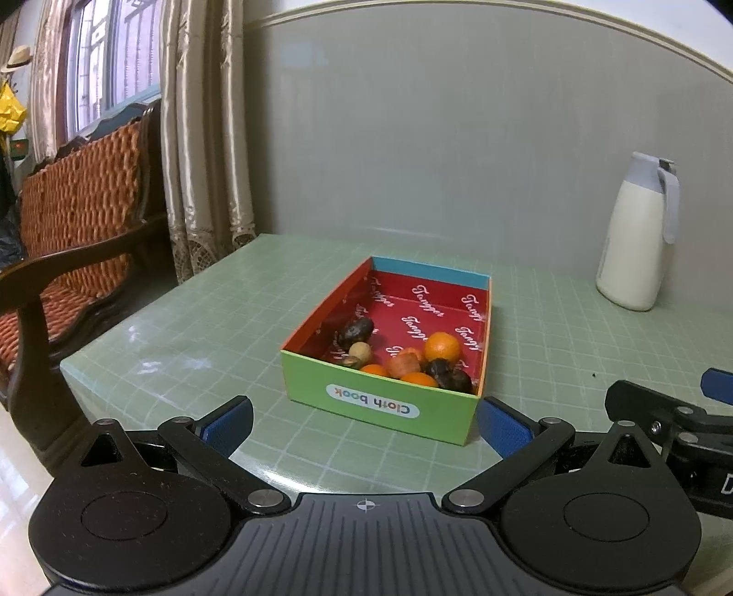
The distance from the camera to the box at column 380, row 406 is 26.8 cm.
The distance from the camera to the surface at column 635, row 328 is 41.9 cm.
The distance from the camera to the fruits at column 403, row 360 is 30.7 cm.
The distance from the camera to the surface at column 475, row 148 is 57.2 cm.
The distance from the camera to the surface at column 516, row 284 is 54.4 cm.
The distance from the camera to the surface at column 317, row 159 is 69.6 cm.
